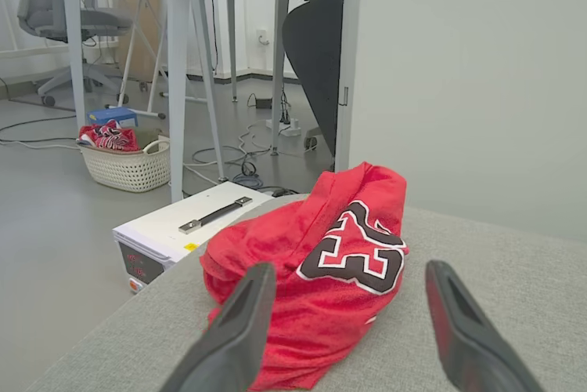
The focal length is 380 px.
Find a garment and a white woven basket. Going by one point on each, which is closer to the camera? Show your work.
Garment: pixel (319, 277), depth ~ 27.9 cm
White woven basket: pixel (127, 168), depth ~ 126.9 cm
Depths: 27.9 < 126.9
Answer: garment
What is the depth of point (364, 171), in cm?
34.6
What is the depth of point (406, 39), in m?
0.636
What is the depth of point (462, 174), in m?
0.710
